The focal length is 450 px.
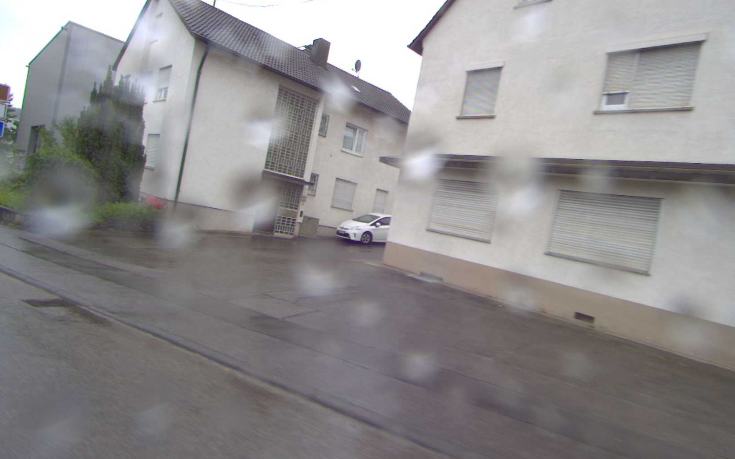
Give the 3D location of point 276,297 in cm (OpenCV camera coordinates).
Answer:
(-158, 114, 786)

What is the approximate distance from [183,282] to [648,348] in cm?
878

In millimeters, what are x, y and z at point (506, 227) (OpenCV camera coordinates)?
(3512, -34, 11119)

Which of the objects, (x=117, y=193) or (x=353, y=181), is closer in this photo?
(x=117, y=193)

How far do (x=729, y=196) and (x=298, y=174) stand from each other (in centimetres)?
1592

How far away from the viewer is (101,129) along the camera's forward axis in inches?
631

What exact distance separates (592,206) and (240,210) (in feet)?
44.7

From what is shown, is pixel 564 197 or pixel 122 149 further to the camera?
pixel 122 149

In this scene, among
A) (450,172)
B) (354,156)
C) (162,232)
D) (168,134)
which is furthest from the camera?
(354,156)

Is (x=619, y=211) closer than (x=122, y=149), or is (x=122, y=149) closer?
(x=619, y=211)

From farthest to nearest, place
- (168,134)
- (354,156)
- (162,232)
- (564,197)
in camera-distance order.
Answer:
(354,156)
(168,134)
(162,232)
(564,197)

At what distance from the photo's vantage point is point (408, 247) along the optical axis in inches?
532

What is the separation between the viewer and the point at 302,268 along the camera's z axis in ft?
37.8

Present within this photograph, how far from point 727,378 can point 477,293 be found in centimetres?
532

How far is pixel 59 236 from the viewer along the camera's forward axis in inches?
522

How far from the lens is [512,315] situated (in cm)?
897

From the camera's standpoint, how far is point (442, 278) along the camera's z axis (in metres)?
12.5

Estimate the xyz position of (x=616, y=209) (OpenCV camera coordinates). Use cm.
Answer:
(530, -41, 927)

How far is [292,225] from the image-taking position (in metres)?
20.4

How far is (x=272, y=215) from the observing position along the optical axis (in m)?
19.8

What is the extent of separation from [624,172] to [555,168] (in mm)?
1425

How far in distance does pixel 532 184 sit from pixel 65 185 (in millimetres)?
13845

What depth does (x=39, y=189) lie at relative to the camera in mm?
13873
